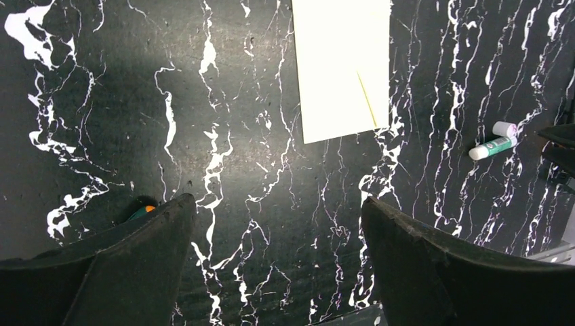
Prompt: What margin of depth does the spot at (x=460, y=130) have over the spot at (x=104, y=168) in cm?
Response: The difference in camera distance, the spot at (x=460, y=130) minus the spot at (x=104, y=168), is 14.9 cm.

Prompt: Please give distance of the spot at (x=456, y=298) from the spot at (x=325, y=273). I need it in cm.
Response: The segment joining the spot at (x=456, y=298) and the spot at (x=325, y=273) has a length of 33.8 cm.

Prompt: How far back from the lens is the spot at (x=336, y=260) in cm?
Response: Seen from the camera, the spot at (x=336, y=260) lies at a depth of 38.8 cm.

